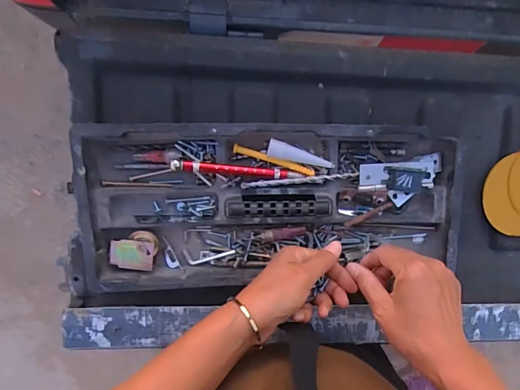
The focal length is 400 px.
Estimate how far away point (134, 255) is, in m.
0.46
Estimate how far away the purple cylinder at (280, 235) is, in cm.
47.7
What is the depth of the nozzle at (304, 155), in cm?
46.1
